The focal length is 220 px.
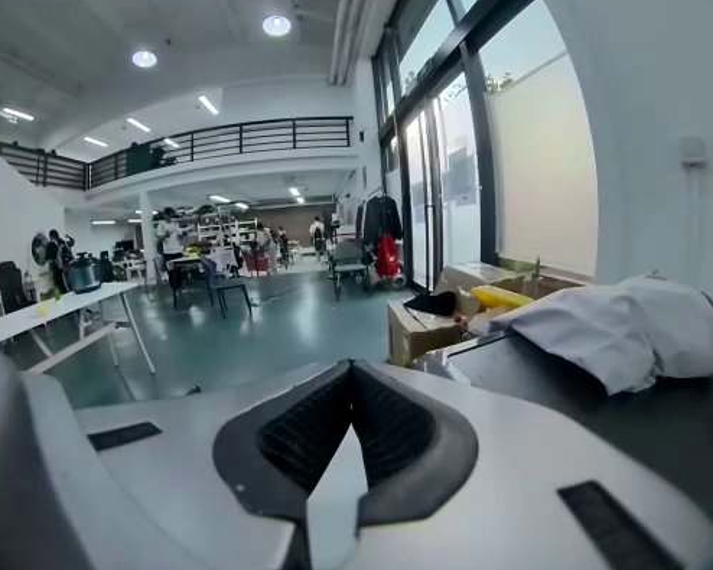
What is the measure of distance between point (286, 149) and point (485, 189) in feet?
14.47

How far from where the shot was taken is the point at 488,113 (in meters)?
1.20

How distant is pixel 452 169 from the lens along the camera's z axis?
1.78 metres

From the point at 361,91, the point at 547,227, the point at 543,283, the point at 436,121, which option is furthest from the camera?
the point at 361,91

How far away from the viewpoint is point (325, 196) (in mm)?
6184

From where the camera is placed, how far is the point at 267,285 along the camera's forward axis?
4014 mm

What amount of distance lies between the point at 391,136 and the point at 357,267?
2260 mm

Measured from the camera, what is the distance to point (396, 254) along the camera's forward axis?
2.91m

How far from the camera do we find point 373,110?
11.120ft

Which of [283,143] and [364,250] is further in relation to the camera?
[283,143]

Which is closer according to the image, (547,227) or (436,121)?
(547,227)

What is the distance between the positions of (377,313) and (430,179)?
5.298ft

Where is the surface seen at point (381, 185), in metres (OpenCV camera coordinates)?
(0.475, -1.831, 3.751)

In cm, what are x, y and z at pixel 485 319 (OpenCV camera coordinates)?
(52.0, 15.0, 81.7)

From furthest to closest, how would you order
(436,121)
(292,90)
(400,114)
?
(292,90)
(400,114)
(436,121)

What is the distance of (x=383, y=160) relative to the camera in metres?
3.63

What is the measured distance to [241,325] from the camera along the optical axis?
2.36 metres

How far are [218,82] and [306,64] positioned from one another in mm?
2213

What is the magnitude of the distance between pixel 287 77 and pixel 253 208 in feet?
12.32

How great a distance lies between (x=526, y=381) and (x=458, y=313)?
106.2cm

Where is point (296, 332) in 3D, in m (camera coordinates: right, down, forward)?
(-0.604, 0.491, 2.178)

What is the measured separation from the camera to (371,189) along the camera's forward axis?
378.1cm
